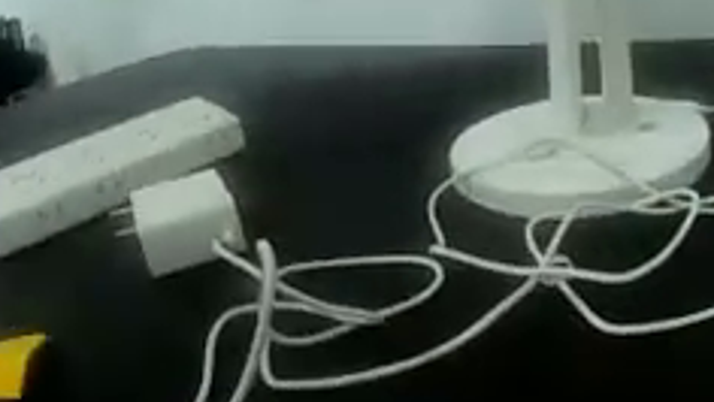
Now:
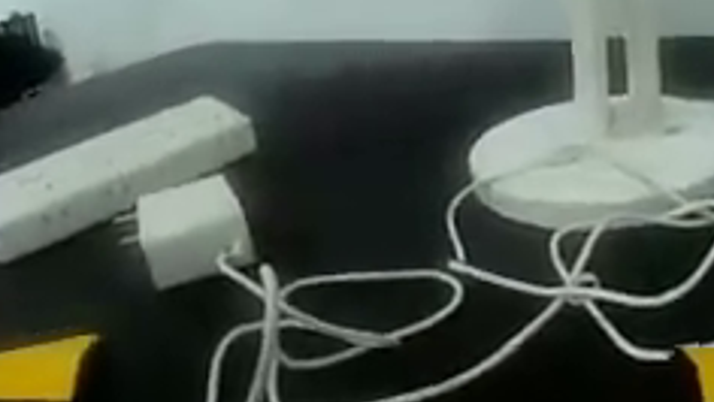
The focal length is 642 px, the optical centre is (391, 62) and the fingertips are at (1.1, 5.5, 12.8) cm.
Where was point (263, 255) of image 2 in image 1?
[258, 240]
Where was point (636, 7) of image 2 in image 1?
[610, 11]
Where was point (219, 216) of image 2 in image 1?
[213, 206]
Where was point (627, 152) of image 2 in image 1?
[601, 147]
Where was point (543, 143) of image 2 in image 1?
[519, 139]
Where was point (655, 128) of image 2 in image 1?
[627, 125]
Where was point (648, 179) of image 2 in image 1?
[621, 172]
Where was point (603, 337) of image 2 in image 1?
[574, 312]
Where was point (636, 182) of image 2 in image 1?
[609, 174]
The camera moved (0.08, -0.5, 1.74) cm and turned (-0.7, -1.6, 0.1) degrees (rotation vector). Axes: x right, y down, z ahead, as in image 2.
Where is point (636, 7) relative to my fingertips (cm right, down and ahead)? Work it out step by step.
In image 1: (610, 11)
Lens distortion: small
Without the rotation = (610, 11) rotated by (0.7, 1.6, -0.1) degrees = (630, 2)
Disparity in x = 630 - 636 = -6 px, too small to triangulate
Depth ≈ 32.0 cm
Right of the camera ≈ 12.9 cm
Down from the camera ≈ -2.9 cm
From the fingertips = (right, down, depth) - fingertips = (12.9, -2.9, 32.0) - (1.1, 5.5, 12.8) = (11.8, -8.4, 19.2) cm
Between the fingers? no
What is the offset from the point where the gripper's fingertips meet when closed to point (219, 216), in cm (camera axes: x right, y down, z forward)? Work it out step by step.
In image 1: (213, 206)
Lens distortion: small
Without the rotation = (213, 206) rotated by (0.7, 1.6, -0.1) degrees = (233, 197)
Disparity in y = 197 - 216 = -19 px
Pixels from centre = 197 - 62 = 135 px
Depth = (focal length * move down - pixels from centre * move ahead) / disparity = (642 * (-0.5) - 135 * 1.74) / (-19) = (-321 - 234.9) / (-19) = -555.9 / (-19) = 29.3 cm
Right of the camera ≈ -8.2 cm
Down from the camera ≈ 7.3 cm
From the fingertips = (right, down, depth) - fingertips = (-8.2, 7.3, 29.3) - (1.1, 5.5, 12.8) = (-9.3, 1.8, 16.5) cm
Between the fingers? no
